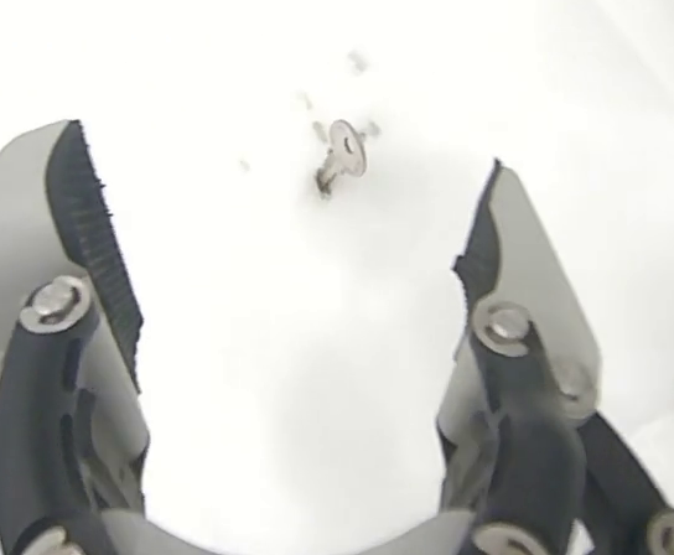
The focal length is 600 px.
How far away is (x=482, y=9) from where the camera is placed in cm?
20.1

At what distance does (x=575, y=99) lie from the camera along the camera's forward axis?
0.634ft

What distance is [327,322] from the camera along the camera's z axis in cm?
21.5

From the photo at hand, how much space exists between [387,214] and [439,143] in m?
0.031

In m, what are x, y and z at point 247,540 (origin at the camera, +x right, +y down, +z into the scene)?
(-0.032, 0.092, 0.223)

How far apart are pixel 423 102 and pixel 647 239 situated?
8.5cm

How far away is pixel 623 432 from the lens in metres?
0.189

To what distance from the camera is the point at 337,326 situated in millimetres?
214

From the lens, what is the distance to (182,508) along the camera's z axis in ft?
0.753

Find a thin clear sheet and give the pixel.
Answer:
[670, 209]

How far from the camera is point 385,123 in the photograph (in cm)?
21.0

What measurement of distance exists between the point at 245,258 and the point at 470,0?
0.125m

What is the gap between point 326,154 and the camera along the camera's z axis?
0.216m

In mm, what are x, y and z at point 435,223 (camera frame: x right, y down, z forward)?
(34, -18, 205)

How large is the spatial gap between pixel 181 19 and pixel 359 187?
0.107m

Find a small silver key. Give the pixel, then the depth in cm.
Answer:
(338,154), 21.4 cm
